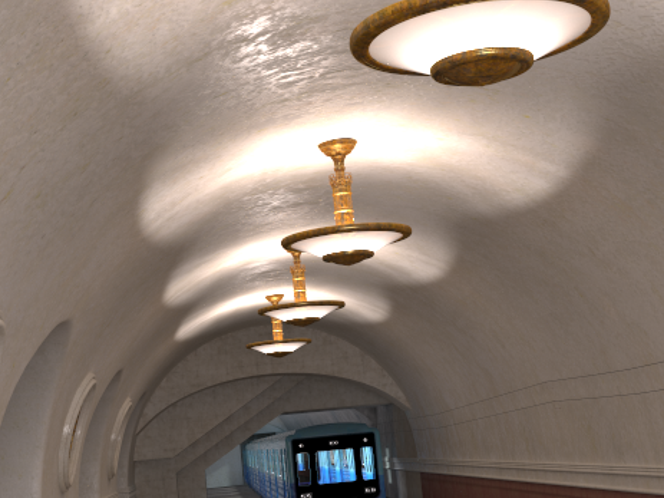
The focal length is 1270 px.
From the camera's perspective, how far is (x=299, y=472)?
93.4 feet

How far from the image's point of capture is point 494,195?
1091 centimetres

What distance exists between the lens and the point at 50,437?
1132 centimetres

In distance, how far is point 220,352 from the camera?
2387 cm

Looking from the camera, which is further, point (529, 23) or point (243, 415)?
point (243, 415)

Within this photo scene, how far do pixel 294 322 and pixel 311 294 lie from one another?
198 inches

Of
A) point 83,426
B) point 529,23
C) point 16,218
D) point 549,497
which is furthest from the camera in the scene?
point 549,497

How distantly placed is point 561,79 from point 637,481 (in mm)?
5568

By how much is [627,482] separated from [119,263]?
556 centimetres

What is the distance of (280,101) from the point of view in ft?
27.2

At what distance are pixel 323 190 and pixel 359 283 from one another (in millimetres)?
5880

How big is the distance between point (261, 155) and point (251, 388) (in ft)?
50.6

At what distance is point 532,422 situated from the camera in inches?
617

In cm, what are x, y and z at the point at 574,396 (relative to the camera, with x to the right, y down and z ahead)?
(260, 159, 1367)

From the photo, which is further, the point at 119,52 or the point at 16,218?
the point at 16,218

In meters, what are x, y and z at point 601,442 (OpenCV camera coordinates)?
(2.78, 2.00, 13.14)

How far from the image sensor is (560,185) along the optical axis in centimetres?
987

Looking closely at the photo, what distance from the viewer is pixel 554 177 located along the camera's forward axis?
9.76 meters

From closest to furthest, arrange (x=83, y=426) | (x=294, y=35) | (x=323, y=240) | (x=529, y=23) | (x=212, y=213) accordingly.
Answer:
(x=529, y=23), (x=294, y=35), (x=323, y=240), (x=212, y=213), (x=83, y=426)

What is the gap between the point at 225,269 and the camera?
15.1 meters

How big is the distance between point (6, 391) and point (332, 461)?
20.6 metres

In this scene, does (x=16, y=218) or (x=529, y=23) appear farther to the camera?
(x=16, y=218)

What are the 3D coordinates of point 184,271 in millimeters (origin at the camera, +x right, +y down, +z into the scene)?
(-1572, 246, 13484)
